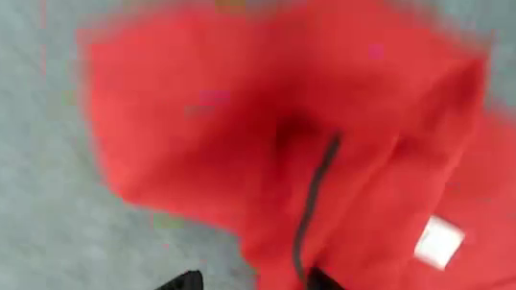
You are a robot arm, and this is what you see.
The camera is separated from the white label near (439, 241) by 16.8cm.
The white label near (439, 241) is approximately 1.6cm in width.
